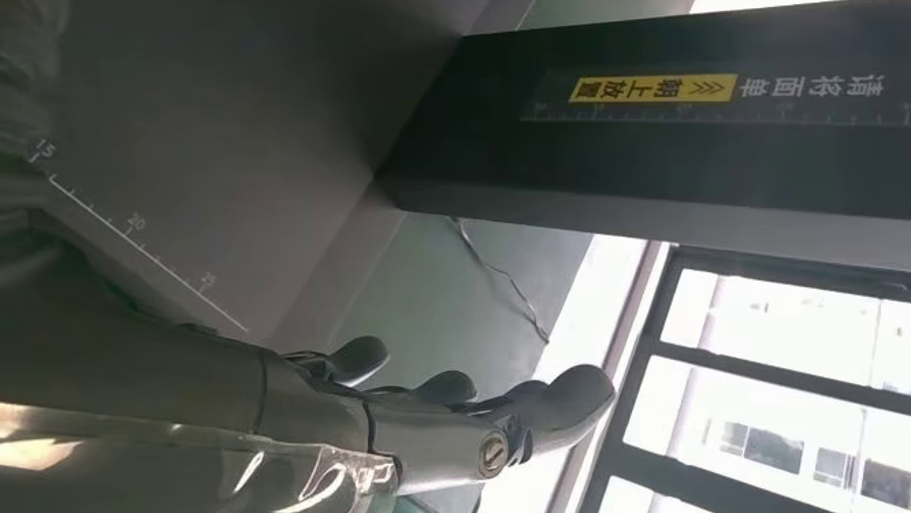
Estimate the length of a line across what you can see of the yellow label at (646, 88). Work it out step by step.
Actual size ≈ 8.4 cm
Endpoints: (575, 89), (733, 87)
Size in pixels = √((733 − 575)² + (89 − 87)²) = 158 px
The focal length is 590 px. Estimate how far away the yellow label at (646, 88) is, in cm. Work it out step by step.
Distance from the camera = focal length × actual size ÷ size in pixels = 590 × 8.4 ÷ 158 = 31.4 cm
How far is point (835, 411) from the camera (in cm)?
210.0
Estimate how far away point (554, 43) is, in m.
0.373
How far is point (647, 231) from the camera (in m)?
0.289
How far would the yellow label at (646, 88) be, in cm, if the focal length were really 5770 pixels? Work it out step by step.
Distance from the camera = focal length × actual size ÷ size in pixels = 5770 × 8.4 ÷ 158 = 306.8 cm
